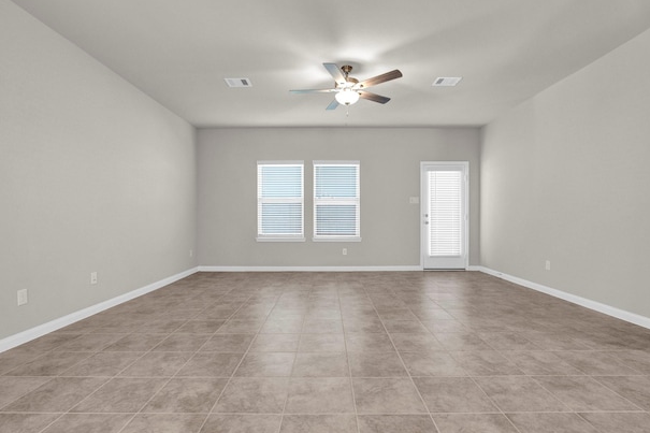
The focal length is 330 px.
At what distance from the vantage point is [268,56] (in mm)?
3510

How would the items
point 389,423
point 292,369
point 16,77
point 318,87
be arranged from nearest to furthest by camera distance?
point 389,423 → point 292,369 → point 16,77 → point 318,87

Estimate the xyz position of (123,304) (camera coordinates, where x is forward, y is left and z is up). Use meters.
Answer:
(3.94, 2.44, -1.06)

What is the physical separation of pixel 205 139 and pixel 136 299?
11.0ft

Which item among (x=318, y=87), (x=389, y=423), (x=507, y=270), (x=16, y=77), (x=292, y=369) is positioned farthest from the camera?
(x=507, y=270)

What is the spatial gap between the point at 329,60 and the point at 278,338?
290cm

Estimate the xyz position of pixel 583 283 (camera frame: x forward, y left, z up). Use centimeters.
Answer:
(379, -302, -78)

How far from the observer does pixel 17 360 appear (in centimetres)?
236

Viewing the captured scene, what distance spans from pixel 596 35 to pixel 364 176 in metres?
3.85

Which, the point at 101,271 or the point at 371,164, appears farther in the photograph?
the point at 371,164

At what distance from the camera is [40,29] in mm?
2908

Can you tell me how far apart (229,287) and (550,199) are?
4691 mm

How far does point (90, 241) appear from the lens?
350 centimetres

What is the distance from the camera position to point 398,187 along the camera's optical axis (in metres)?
6.36

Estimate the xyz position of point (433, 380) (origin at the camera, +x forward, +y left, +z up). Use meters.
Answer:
(2.03, -0.68, -1.03)

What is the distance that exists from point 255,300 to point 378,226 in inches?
121

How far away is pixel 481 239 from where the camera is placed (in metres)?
6.32

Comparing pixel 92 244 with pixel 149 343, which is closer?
pixel 149 343

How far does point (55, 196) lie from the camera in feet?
9.97

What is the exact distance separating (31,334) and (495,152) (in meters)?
6.66

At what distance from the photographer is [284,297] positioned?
4.26m

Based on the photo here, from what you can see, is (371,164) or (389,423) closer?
(389,423)

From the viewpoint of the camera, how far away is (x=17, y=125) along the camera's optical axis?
267cm
